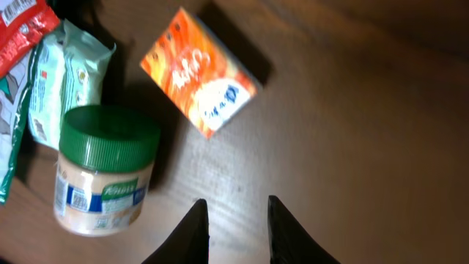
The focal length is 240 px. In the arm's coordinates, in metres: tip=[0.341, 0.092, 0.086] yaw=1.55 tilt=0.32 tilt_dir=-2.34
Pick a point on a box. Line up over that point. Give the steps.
Box: at (199, 72)
Going straight down, the gripper lands at: (261, 149)
Error right in the picture ≈ -0.038 m
Error up in the picture ≈ 0.058 m
Picture right, in the arm's axes = (cos(yaw), sin(yaw)) = (cos(1.55), sin(1.55)) = (0.021, 1.000)
Picture up, in the arm's axes = (-sin(yaw), cos(yaw)) = (-1.000, 0.021)
Move = error right × picture right + error up × picture up = -0.038 × (0.021, 1.000) + 0.058 × (-1.000, 0.021) = (-0.059, -0.037) m
Goal = tip + move = (0.341, 0.092) + (-0.059, -0.037) = (0.282, 0.055) m
Length of the move = √((-0.059)² + (-0.037)²) = 0.070 m
Lined up to begin with (within 0.02 m)? 0.070 ≥ 0.02, so no
